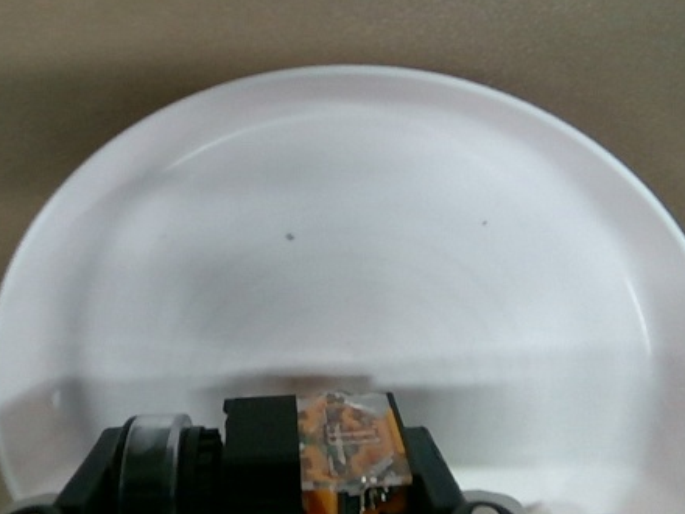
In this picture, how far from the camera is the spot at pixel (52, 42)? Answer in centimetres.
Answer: about 14.0 centimetres
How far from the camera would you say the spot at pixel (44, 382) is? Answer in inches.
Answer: about 6.4 inches
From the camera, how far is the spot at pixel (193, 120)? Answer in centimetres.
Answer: about 13.5 centimetres
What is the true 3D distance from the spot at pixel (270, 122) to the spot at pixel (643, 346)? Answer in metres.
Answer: about 0.111 metres
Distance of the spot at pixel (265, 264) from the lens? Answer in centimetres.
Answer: about 15.8 centimetres
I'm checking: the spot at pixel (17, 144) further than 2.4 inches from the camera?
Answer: yes
